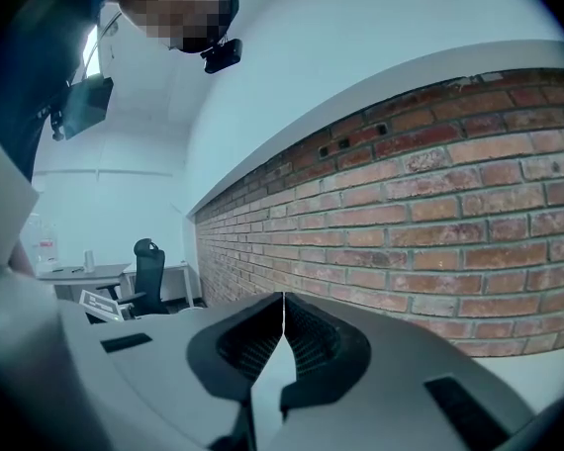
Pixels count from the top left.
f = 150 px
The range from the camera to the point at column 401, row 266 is 0.31 metres.
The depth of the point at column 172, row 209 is 2.09 metres.
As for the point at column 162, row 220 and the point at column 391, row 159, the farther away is the point at column 162, row 220.
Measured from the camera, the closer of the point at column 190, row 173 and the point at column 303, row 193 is the point at column 303, row 193.
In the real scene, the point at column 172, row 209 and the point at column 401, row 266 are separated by 2.75 metres, point to point.
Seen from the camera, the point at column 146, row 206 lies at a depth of 1.84 metres.
